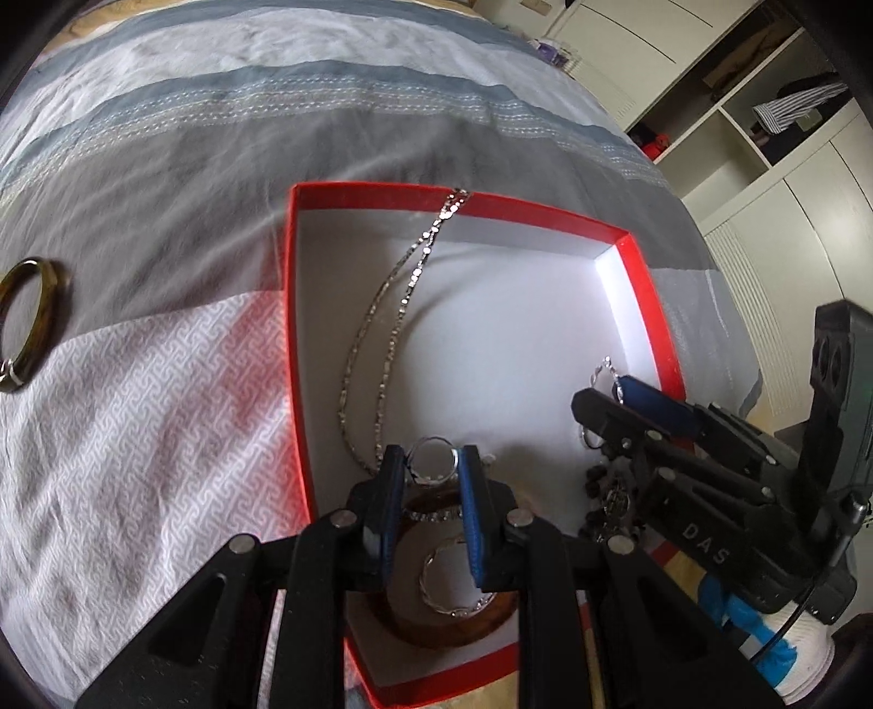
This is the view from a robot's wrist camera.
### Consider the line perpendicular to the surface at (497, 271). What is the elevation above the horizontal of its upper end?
About 86 deg

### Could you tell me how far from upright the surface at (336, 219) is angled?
About 4 deg

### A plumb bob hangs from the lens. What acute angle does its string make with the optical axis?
About 29 deg

